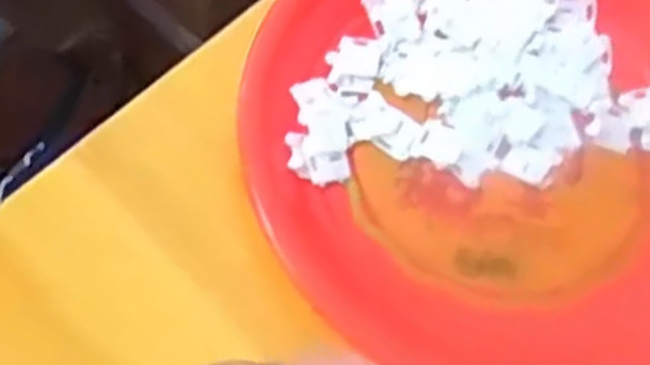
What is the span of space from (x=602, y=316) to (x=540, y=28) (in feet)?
0.45

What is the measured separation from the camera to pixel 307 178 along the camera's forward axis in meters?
0.42

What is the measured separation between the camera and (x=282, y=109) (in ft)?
1.39

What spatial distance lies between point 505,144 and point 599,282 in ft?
0.23

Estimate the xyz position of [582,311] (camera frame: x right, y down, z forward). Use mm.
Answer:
(104, 52, 421)

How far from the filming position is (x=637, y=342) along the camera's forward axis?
0.42 metres

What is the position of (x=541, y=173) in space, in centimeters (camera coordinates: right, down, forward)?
(9.3, -0.5, 44.3)

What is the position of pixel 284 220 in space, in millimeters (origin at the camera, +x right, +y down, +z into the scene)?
(-17, 15, 410)

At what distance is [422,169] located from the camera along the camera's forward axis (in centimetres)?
43.7

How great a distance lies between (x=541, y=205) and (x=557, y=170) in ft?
0.06

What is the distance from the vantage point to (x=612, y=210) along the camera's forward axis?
1.447 feet

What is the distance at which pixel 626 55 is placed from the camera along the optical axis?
0.47m

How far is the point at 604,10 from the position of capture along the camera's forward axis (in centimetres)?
47.8

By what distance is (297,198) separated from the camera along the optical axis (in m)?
0.42

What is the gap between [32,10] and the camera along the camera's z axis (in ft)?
3.28
